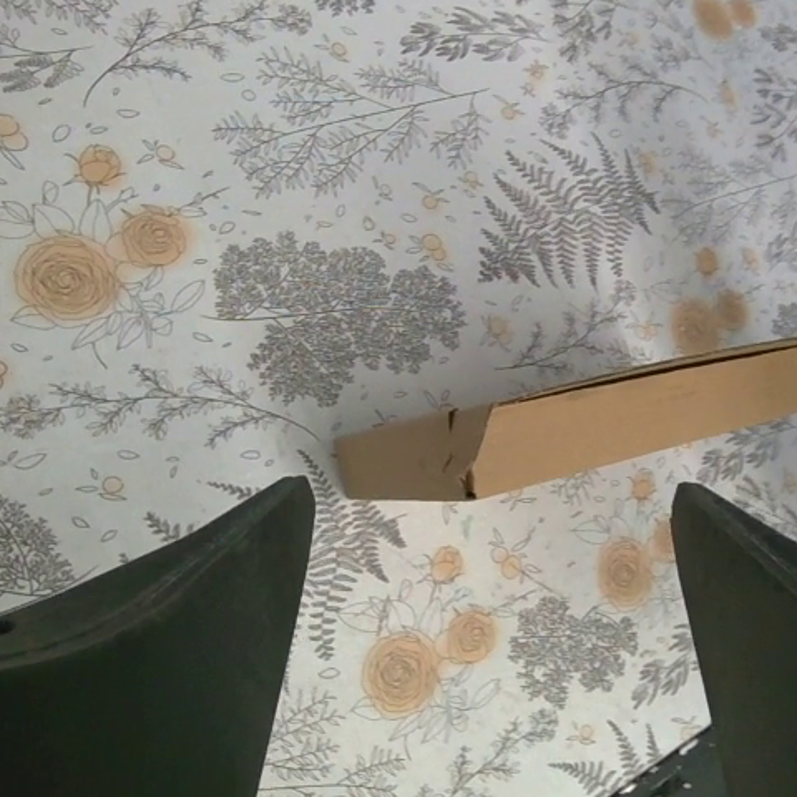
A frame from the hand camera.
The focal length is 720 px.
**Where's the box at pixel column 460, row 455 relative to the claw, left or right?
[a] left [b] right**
[a] left

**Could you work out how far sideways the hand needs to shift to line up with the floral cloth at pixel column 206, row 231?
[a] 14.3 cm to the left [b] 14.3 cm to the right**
[a] 14.3 cm to the left

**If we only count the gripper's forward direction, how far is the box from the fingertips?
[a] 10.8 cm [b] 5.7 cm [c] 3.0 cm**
[b] 5.7 cm

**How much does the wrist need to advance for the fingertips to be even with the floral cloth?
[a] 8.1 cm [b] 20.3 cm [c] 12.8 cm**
[b] 20.3 cm

